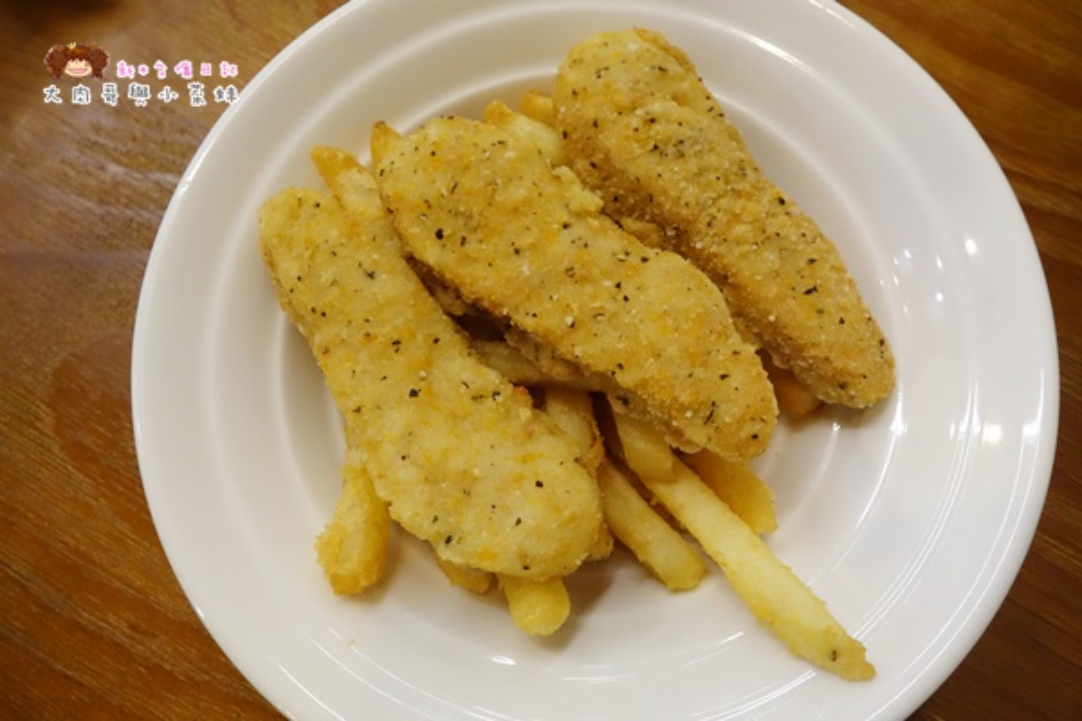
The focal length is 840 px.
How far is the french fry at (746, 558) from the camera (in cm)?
18.6
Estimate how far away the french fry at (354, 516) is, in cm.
20.0
